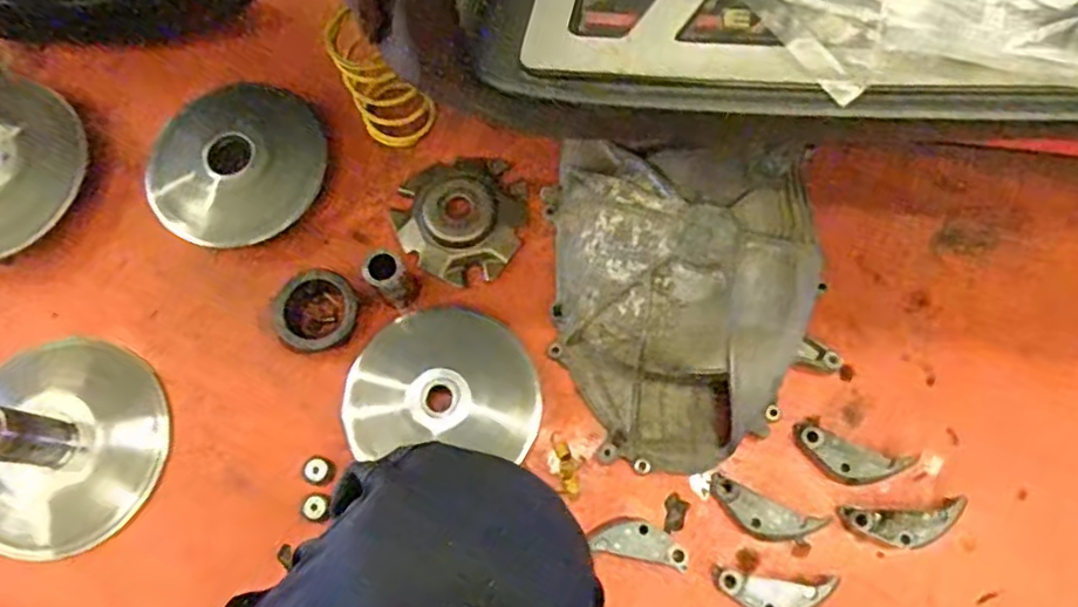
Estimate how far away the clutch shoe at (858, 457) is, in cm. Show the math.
Opposite edges: (794, 428), (908, 467)
Physical size across the line of sight ~ 9.4 cm
Size in the image = sqrt((908 - 794)**2 + (467 - 428)**2) = 120 px
Focal length ~ 730 px
Depth = focal length * physical size / size in the image = 730 * 9.4 / 120 = 57.2 cm
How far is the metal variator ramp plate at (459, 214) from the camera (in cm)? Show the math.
Opposite edges: (390, 218), (528, 218)
Physical size across the line of sight ~ 12.3 cm
Size in the image = 528 - 390 = 138 px
Depth = focal length * physical size / size in the image = 730 * 12.3 / 138 = 65.1 cm
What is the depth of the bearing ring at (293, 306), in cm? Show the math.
Opposite edges: (269, 310), (359, 310)
Physical size across the line of sight ~ 7.5 cm
Size in the image = 359 - 269 = 90 px
Depth = focal length * physical size / size in the image = 730 * 7.5 / 90 = 60.8 cm
